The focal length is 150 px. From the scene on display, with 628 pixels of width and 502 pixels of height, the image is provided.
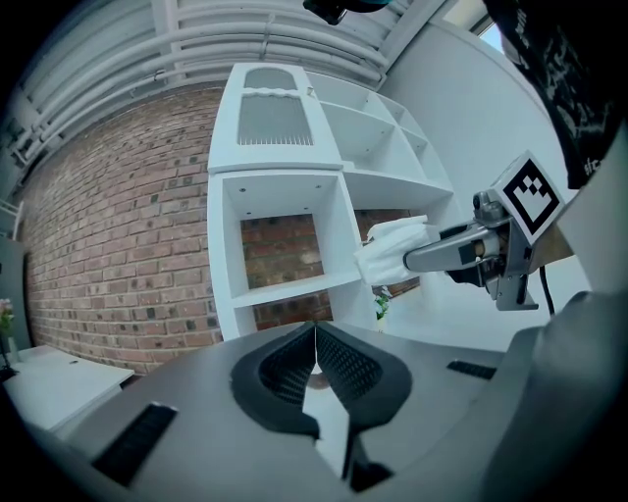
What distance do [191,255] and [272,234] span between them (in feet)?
1.047

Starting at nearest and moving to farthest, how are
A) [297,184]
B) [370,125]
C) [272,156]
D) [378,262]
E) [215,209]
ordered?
1. [378,262]
2. [215,209]
3. [272,156]
4. [297,184]
5. [370,125]

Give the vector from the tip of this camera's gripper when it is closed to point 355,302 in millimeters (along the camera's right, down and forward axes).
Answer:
(92, 72, 226)

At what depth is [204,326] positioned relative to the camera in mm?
431

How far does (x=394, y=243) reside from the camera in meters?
0.163

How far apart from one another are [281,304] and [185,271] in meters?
0.380

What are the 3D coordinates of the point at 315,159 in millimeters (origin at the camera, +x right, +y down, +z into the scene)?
(4, -206, 304)

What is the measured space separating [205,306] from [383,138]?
1039mm

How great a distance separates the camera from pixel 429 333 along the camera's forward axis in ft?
1.708

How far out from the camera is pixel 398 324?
530 millimetres

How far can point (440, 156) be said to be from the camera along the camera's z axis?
57.8 centimetres

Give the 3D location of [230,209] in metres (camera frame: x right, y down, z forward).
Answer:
(-0.194, -0.096, 0.311)

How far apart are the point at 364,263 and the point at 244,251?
47.0cm

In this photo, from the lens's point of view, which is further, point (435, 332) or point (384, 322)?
point (435, 332)

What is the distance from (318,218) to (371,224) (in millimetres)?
380

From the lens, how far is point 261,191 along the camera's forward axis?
330 mm

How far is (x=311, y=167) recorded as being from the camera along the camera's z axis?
309mm

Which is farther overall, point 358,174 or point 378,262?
point 358,174

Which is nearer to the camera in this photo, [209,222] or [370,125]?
[209,222]

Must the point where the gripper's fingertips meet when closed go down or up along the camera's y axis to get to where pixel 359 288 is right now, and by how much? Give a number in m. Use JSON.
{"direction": "down", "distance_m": 0.033}

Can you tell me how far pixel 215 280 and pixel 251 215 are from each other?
0.276 metres

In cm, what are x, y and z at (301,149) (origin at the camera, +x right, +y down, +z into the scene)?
(-2.7, -23.0, 29.9)

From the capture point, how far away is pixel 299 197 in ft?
1.312

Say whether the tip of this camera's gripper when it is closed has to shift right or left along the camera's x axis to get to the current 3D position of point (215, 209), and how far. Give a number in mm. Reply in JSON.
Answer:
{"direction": "left", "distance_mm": 188}

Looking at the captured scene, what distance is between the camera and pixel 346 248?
0.346 metres

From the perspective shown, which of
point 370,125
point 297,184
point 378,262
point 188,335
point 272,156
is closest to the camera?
point 378,262

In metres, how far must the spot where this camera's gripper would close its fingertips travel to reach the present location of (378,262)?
0.103
